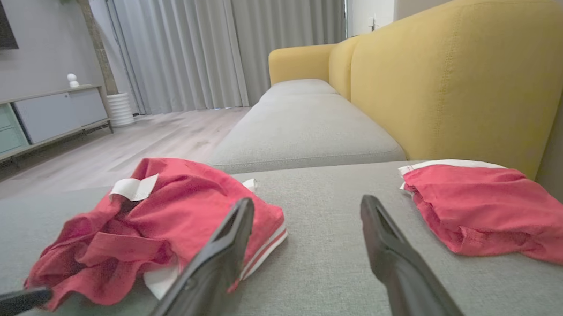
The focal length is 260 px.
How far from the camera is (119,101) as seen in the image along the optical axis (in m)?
3.18

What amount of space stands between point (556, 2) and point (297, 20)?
3309 millimetres

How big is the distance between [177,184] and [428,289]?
9.96 inches

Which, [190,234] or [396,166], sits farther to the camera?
[396,166]

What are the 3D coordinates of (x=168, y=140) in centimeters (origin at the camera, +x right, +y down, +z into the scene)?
(-97.7, -14.3, 239.8)

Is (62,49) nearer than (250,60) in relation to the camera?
Yes

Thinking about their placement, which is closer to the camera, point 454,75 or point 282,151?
point 454,75

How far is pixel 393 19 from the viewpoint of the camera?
66.51 inches

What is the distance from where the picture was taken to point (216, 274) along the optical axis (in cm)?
7.2

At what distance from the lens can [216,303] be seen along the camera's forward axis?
0.07 m

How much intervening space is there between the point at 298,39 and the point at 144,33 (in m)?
1.98

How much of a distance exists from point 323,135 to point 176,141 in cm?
188.1

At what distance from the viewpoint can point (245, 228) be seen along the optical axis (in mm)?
92

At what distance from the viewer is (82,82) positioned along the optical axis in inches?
121.28

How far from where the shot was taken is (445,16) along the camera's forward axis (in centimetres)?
56.8

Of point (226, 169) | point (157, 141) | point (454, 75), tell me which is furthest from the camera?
point (157, 141)

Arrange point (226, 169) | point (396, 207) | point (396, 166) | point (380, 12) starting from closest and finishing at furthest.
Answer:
point (396, 207), point (396, 166), point (226, 169), point (380, 12)

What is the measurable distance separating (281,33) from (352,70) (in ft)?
7.47

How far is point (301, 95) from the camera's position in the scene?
1.51m

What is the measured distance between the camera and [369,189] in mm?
376

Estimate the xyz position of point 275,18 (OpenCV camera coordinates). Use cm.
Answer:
(-6.6, -174.9, 349.1)

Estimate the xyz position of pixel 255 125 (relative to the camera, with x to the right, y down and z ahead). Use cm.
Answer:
(-8.7, -11.1, 93.1)

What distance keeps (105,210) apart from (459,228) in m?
0.34
